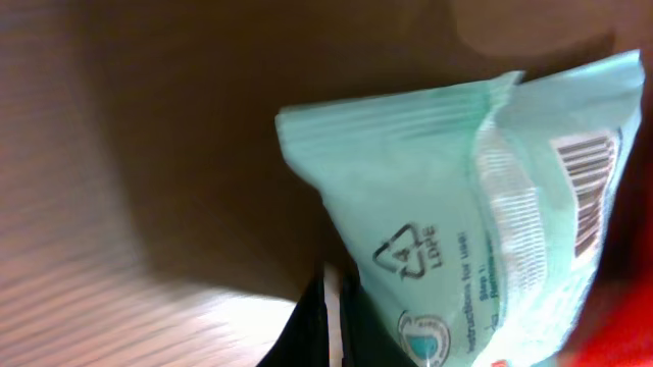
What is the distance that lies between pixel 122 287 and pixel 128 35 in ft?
0.200

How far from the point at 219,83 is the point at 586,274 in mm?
110

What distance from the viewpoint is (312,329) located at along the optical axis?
0.064 metres

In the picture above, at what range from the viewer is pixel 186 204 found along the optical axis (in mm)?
79

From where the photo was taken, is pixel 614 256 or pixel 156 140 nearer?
pixel 156 140

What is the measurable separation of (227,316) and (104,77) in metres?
0.067

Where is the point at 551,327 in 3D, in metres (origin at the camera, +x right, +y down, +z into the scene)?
(0.067, 0.043, 0.097)

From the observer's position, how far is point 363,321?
0.066m

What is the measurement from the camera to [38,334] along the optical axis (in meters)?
0.085

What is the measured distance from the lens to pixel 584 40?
80 millimetres

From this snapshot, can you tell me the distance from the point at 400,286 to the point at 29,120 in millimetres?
89

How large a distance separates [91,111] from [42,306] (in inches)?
2.08

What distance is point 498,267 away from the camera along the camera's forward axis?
84mm

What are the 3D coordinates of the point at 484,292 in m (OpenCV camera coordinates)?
(0.041, 0.028, 0.084)

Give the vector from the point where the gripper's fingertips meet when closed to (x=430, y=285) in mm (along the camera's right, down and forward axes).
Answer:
(27, -9, -13)

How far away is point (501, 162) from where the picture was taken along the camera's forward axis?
0.079 metres

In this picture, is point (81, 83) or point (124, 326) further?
point (124, 326)

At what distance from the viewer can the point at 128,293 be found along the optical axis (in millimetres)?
85

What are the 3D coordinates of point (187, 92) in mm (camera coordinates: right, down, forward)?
(-29, -19, 69)

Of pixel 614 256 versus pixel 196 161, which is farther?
pixel 614 256

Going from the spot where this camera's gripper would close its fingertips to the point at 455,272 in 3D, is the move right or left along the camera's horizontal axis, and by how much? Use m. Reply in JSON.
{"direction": "right", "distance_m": 0.033}

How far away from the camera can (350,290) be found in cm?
8.1

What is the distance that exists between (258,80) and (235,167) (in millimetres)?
21

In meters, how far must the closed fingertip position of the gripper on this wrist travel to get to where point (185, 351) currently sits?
0.042
